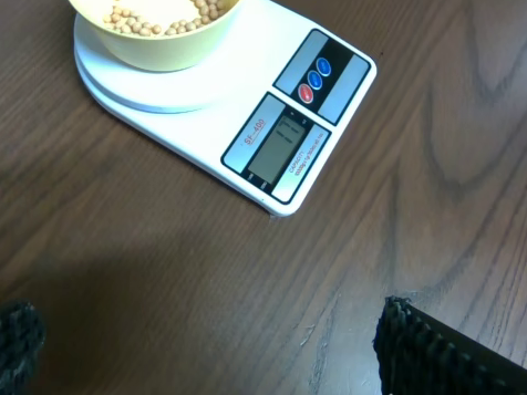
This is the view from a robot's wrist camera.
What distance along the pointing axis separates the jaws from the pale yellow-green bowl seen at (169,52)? Still 16.1 centimetres.
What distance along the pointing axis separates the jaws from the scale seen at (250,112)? Still 18.4 centimetres.
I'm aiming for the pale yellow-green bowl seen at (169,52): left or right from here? Left for the pale yellow-green bowl seen at (169,52).
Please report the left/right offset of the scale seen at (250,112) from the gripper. Around 2.7 centimetres right.
